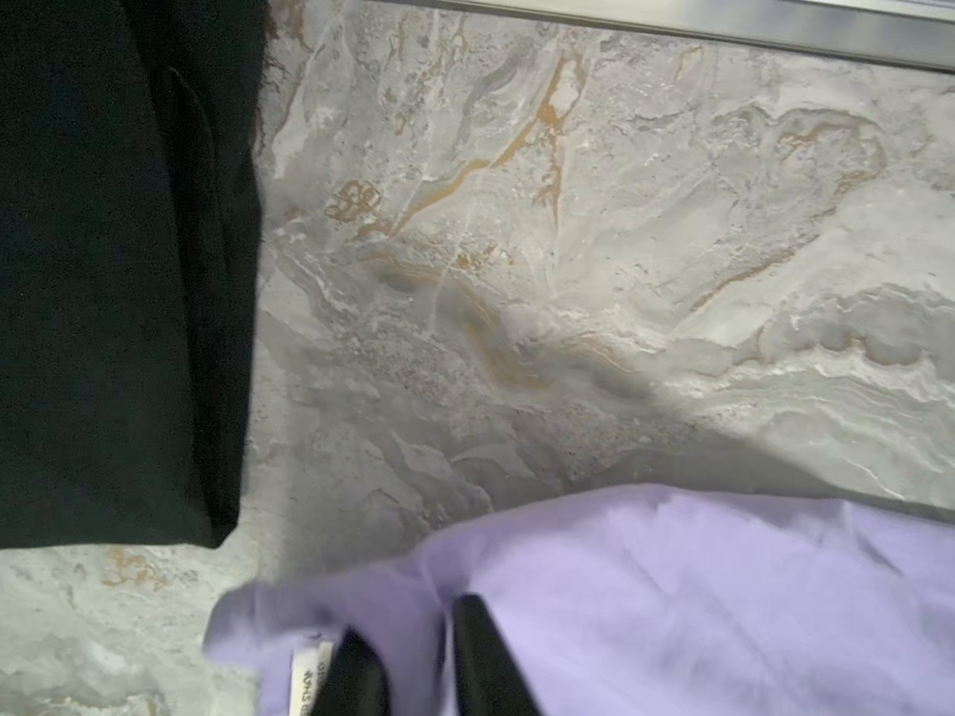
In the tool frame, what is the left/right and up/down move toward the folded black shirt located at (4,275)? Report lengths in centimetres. Left: 15.3cm, then up: 4.5cm.
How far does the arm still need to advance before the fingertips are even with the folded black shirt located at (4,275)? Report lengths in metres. 0.097m.
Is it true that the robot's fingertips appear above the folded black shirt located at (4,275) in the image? No.
